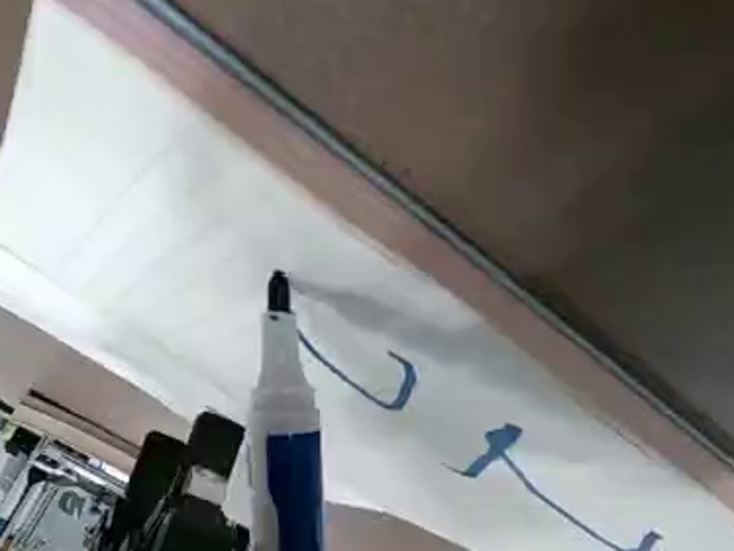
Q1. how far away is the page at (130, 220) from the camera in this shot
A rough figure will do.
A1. The distance between the camera and the page at (130, 220) comes out to 154mm.

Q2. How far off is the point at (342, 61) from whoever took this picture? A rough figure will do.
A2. From where the picture was taken, the point at (342, 61) is about 95mm away.

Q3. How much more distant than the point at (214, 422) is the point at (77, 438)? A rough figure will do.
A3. The difference in camera distance, the point at (77, 438) minus the point at (214, 422), is 543mm.

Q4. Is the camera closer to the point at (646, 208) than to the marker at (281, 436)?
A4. yes

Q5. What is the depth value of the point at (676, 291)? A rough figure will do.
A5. The estimated depth of the point at (676, 291) from the camera is 104mm.

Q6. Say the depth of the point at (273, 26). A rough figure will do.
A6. From the viewpoint of this photo, the point at (273, 26) is 95mm away.

